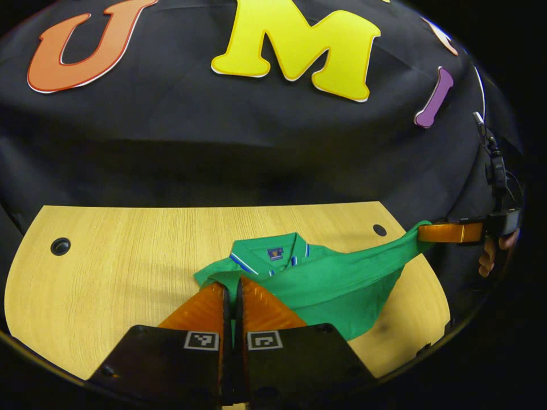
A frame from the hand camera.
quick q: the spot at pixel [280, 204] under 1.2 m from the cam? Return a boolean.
True
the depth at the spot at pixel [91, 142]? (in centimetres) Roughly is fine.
21 cm
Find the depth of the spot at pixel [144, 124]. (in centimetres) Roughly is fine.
25 cm
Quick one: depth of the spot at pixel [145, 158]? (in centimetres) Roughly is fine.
30 cm
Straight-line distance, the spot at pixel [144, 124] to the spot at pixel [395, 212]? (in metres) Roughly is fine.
0.84 m
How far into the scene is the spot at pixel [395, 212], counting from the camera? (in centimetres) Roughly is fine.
62 cm
